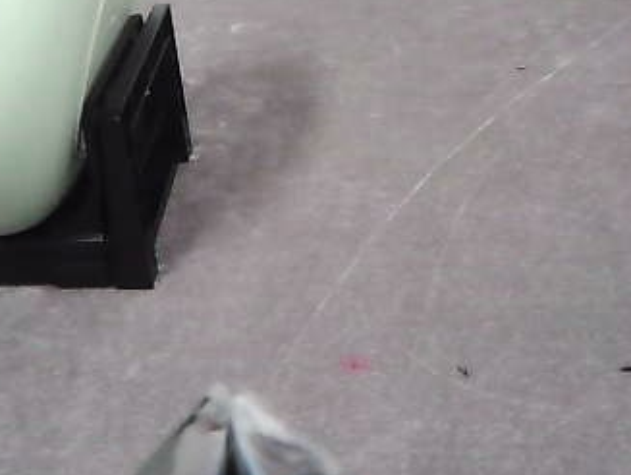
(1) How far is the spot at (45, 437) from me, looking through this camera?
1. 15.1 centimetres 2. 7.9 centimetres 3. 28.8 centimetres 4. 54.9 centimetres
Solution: 3
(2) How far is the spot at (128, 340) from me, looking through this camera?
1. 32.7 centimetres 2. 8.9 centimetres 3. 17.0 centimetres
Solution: 1
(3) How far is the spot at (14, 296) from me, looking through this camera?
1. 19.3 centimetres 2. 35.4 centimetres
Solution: 2
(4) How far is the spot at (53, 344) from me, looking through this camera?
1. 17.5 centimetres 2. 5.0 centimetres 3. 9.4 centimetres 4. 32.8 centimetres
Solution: 4
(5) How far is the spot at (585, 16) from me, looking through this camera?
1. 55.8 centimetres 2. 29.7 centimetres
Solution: 1
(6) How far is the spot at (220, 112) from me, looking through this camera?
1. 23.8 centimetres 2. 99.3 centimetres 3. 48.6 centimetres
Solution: 3
